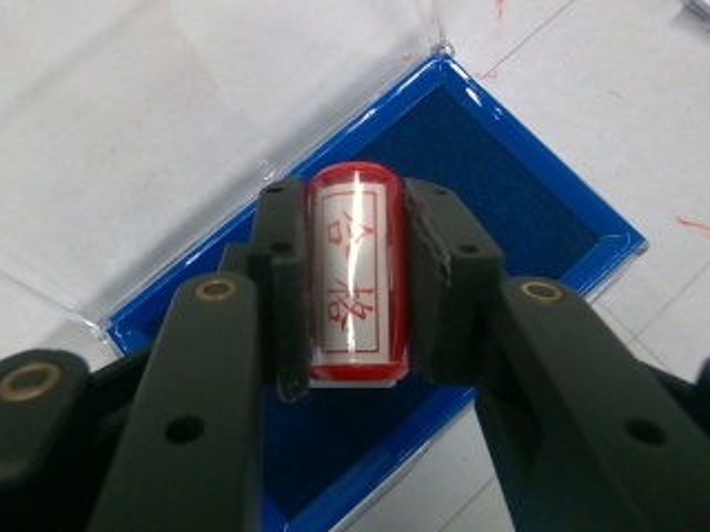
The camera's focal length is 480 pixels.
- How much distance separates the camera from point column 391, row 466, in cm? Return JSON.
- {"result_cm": 12.7}
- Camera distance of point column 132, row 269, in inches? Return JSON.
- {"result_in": 6.0}
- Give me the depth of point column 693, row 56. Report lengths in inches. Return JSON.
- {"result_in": 6.7}
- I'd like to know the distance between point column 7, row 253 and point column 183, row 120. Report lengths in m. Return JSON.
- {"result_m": 0.074}
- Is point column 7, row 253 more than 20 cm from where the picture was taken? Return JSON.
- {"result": false}
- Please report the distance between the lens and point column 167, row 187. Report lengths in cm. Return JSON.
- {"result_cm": 15.8}
